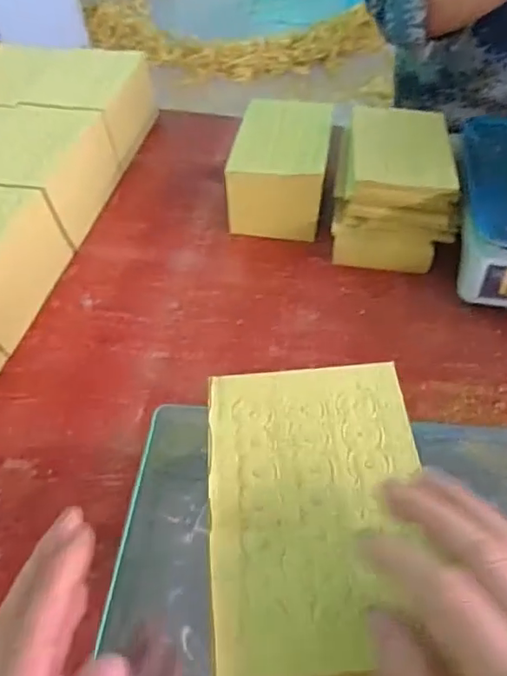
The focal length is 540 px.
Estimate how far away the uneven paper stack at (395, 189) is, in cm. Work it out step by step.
Edges: (395, 108), (395, 271)
True span ~ 20.4 cm
Span in pixels = 271 - 108 = 163 px
Depth = focal length * true span / span in pixels = 540 * 20.4 / 163 = 67.6 cm
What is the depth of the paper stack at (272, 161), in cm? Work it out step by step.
Edges: (278, 99), (278, 239)
True span ~ 18.3 cm
Span in pixels = 239 - 99 = 140 px
Depth = focal length * true span / span in pixels = 540 * 18.3 / 140 = 70.6 cm
